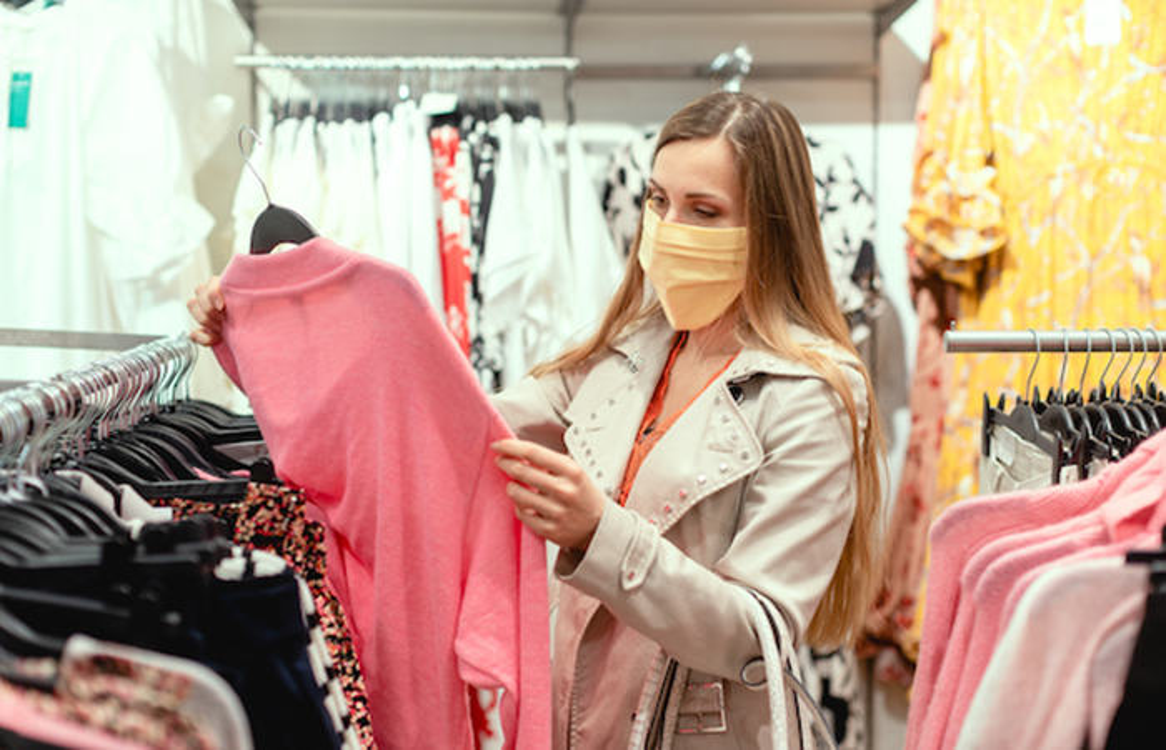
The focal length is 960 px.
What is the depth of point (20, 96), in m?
1.64
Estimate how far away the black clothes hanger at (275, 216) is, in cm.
113.9
